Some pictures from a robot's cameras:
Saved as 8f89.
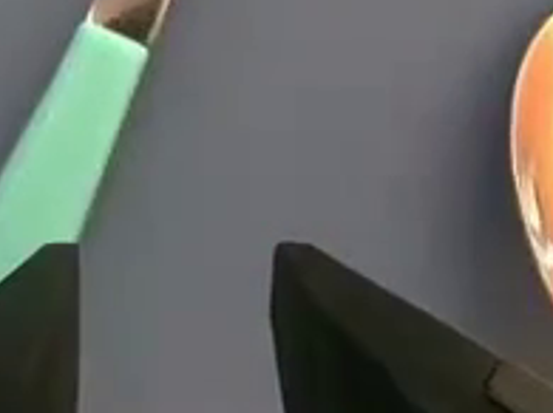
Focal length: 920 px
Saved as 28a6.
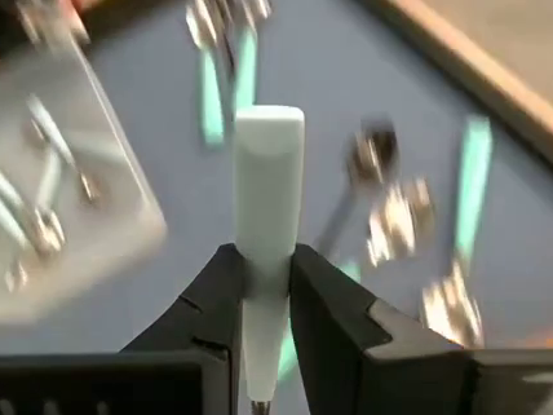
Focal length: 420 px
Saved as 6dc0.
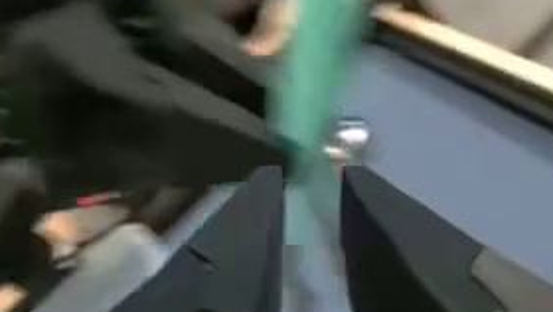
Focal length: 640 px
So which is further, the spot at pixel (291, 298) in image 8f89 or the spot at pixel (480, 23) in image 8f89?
spot at pixel (480, 23) in image 8f89
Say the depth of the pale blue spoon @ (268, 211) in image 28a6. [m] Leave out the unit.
0.089
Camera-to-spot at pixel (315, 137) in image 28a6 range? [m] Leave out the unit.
0.398
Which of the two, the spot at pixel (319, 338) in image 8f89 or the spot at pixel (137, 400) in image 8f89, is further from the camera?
spot at pixel (137, 400) in image 8f89
